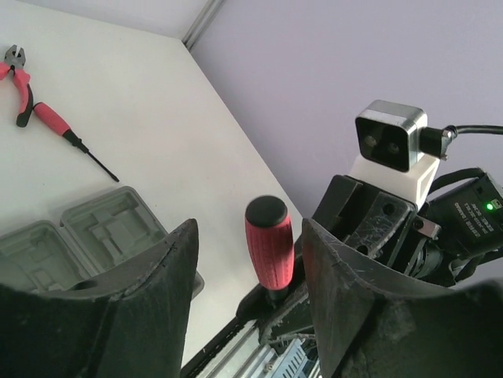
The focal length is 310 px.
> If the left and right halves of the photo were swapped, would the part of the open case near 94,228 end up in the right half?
Yes
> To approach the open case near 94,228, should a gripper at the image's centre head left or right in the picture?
Left
